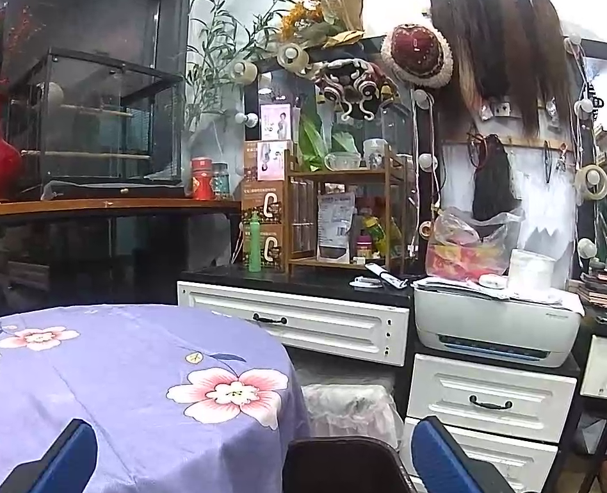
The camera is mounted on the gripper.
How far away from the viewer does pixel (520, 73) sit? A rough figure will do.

105 cm from the camera.

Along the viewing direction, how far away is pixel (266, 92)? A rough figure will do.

Its depth is about 151 cm.

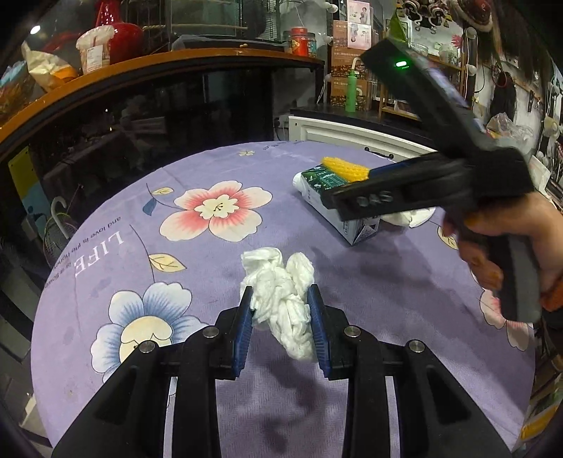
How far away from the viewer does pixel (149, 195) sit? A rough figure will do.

34 cm from the camera.

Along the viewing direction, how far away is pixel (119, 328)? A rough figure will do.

Its depth is about 16 cm.

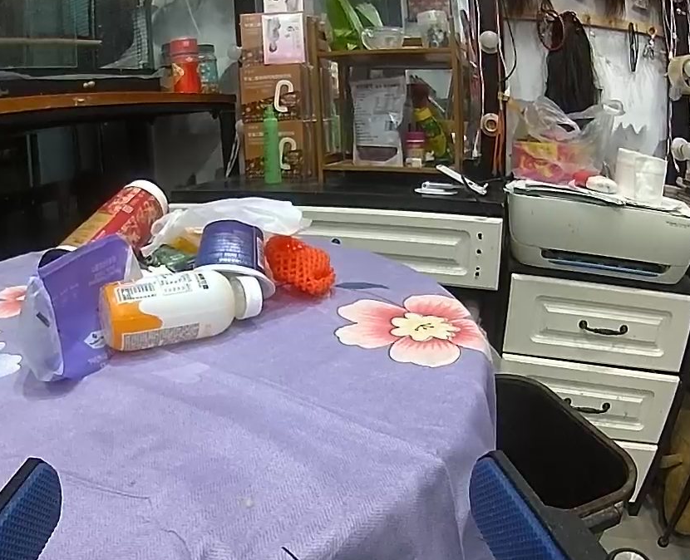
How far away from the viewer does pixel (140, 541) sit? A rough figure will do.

21 cm from the camera.

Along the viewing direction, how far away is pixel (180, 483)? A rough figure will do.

Its depth is about 25 cm.

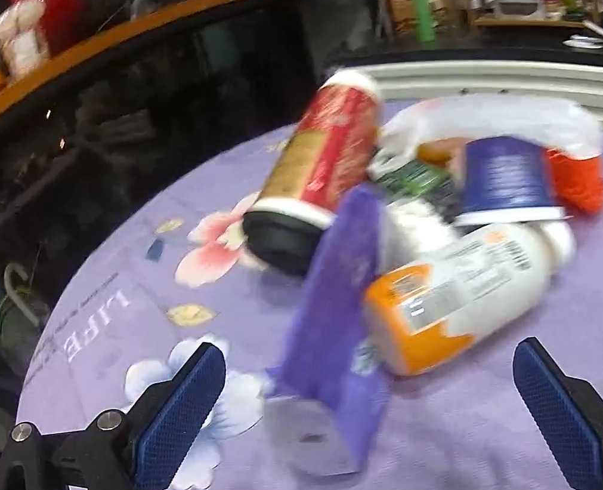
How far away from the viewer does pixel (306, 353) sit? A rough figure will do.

15 cm from the camera.

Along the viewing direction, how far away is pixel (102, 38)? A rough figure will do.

Its depth is about 44 cm.

